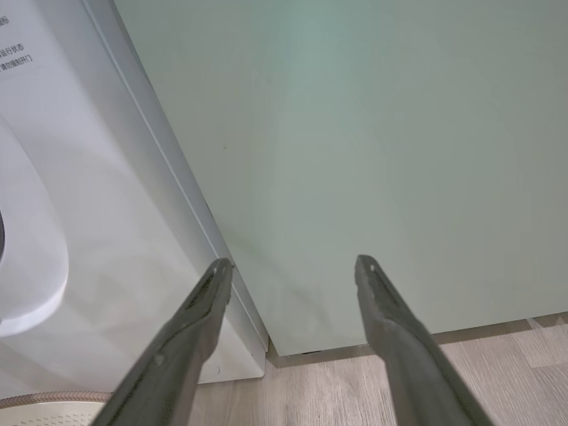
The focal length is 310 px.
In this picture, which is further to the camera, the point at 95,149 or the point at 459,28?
the point at 95,149

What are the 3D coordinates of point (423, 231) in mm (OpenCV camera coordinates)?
(131, 17, 282)

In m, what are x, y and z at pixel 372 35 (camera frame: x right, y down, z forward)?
(0.052, -0.105, 0.178)

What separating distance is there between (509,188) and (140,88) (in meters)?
0.30

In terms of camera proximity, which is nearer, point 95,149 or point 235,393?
point 95,149

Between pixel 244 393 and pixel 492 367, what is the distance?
1.239 ft

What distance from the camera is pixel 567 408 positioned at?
0.37 m

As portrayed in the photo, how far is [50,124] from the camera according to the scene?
0.646ft

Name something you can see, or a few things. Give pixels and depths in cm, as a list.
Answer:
- white washing machine (98, 229): 25.7 cm

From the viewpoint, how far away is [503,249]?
30.4cm

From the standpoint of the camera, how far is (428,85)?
19.8 cm

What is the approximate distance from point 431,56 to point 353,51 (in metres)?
0.05

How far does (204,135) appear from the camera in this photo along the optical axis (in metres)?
0.21

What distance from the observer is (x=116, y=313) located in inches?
13.35

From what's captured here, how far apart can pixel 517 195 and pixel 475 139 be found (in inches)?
3.25

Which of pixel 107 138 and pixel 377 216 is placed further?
pixel 377 216

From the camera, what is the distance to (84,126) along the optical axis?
199mm

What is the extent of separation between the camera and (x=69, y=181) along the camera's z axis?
22.6 cm
